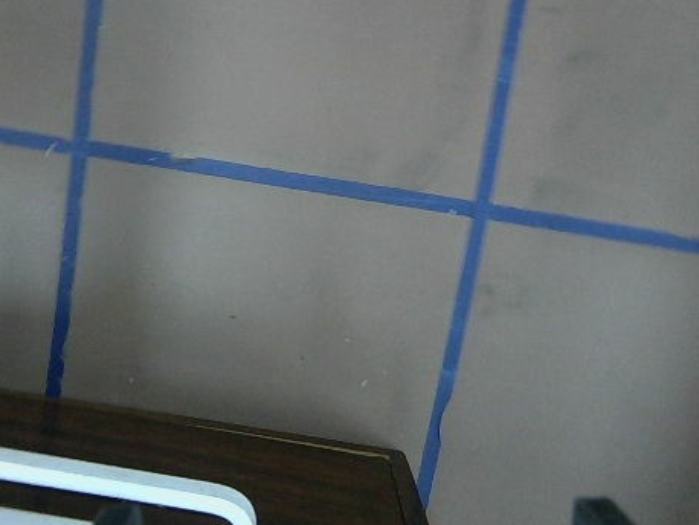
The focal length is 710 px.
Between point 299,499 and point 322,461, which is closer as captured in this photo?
point 299,499

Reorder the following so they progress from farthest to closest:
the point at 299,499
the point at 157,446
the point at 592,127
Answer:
the point at 592,127 → the point at 157,446 → the point at 299,499

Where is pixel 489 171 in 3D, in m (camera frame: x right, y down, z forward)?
(0.084, -0.055, 0.430)

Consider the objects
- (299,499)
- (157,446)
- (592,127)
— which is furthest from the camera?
(592,127)

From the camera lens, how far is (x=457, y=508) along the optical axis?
0.466m

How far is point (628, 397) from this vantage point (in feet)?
1.504

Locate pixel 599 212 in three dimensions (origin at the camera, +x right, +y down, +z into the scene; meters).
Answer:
(0.151, -0.030, 0.438)

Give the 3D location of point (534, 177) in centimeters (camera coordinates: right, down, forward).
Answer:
(11.1, -5.1, 43.2)

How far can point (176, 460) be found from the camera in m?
0.387

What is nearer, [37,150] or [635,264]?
[37,150]

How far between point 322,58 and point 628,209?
20.6 cm

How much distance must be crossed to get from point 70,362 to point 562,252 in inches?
12.37

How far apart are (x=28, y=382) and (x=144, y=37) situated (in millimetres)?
228

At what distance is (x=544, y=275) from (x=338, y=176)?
0.462 feet

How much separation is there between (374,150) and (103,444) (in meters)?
0.231

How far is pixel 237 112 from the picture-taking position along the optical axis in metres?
0.417

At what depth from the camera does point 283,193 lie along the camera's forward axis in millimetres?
427

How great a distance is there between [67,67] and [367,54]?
178 millimetres

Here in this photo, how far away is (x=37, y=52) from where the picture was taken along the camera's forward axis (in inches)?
15.97

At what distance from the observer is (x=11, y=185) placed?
41.9 cm

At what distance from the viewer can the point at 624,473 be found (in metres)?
0.467

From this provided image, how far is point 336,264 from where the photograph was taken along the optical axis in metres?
0.436
